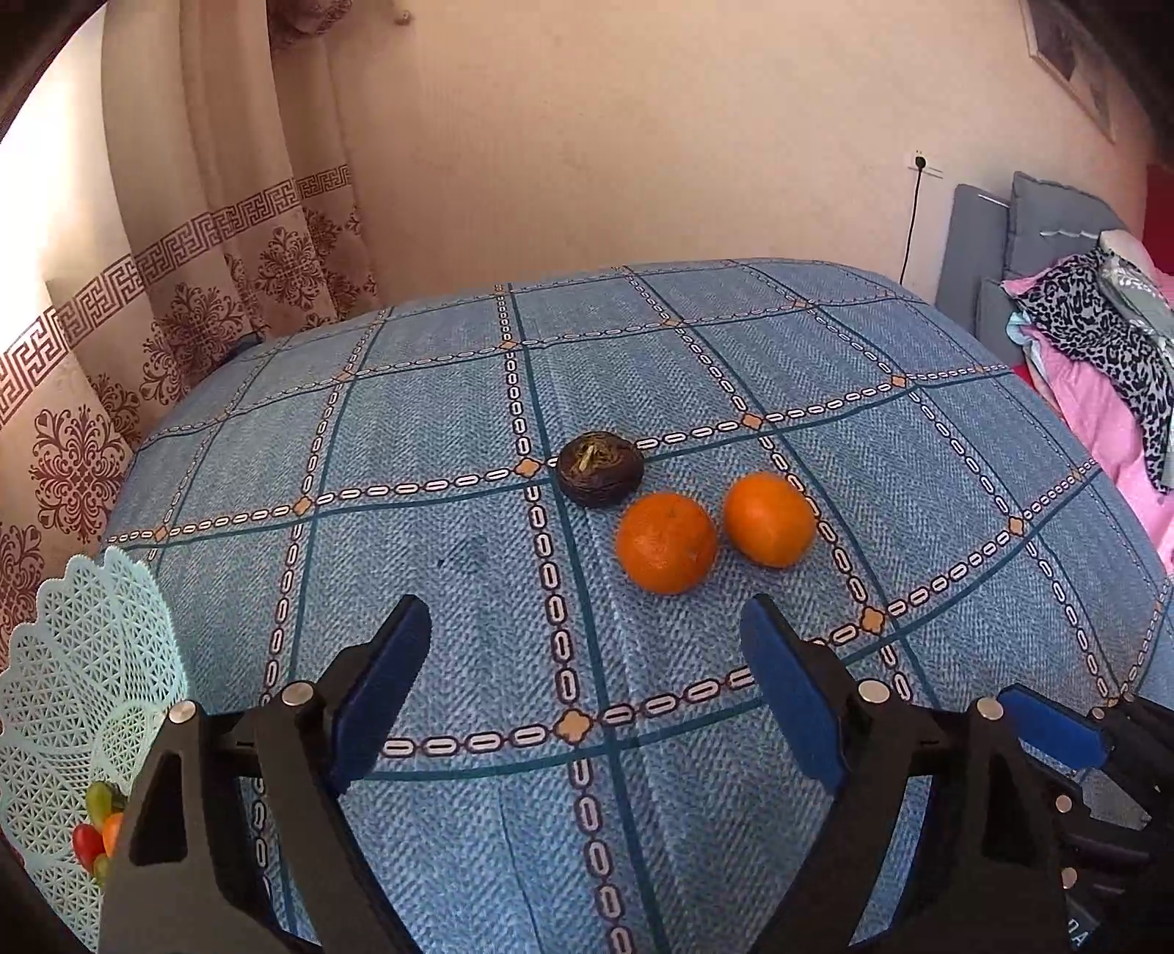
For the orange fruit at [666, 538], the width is 38 millimetres.
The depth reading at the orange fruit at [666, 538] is 158 millimetres.
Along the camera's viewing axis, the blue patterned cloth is 124 millimetres out.
